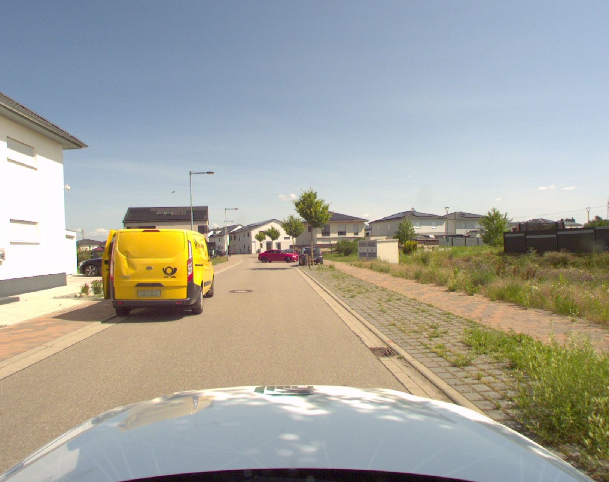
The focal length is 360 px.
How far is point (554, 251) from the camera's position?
27158mm

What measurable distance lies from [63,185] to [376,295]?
12.7m

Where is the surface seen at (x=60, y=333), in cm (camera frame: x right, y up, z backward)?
(-455, -169, -640)

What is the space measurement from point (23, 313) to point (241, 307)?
17.1 ft

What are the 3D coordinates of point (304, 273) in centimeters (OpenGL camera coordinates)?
(-9, -188, -2152)

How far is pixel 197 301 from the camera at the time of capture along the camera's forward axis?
811 cm

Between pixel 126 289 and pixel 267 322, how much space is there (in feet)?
10.1

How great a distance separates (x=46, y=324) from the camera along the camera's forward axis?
7066 mm

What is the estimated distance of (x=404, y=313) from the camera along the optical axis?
25.6 ft

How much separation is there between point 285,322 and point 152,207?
2436 inches

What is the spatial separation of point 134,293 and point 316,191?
19.8 m

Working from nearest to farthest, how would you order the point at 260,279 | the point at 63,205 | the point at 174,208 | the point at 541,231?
the point at 63,205 → the point at 260,279 → the point at 541,231 → the point at 174,208

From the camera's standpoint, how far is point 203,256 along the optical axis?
908 cm

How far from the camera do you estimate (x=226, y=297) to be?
442 inches

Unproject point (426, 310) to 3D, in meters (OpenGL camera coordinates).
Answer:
(2.65, -1.51, -8.21)

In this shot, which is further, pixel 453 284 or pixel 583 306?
pixel 453 284

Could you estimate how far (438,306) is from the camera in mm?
8664

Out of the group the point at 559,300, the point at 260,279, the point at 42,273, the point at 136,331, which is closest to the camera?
the point at 136,331

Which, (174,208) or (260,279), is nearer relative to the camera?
(260,279)

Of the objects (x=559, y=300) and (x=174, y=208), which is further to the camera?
(x=174, y=208)

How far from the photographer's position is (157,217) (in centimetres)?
5949

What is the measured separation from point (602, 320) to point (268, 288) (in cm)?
949

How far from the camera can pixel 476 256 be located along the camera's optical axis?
29516 mm
